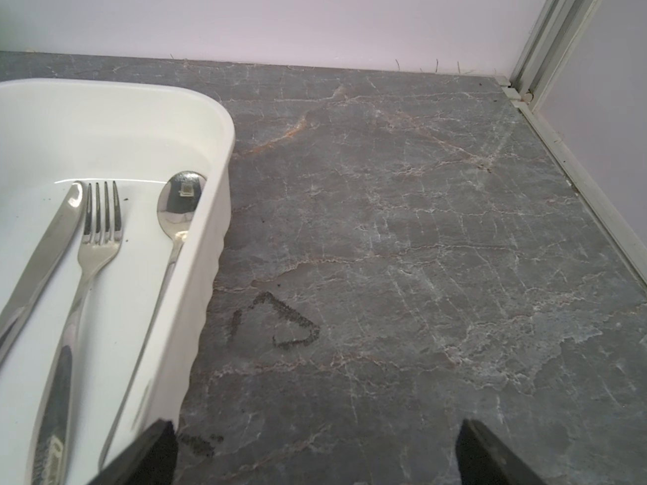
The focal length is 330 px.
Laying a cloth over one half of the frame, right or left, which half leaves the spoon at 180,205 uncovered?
right

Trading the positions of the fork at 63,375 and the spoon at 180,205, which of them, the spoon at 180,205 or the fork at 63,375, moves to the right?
the fork

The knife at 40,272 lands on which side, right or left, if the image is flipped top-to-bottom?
left

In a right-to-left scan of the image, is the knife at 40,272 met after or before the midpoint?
after

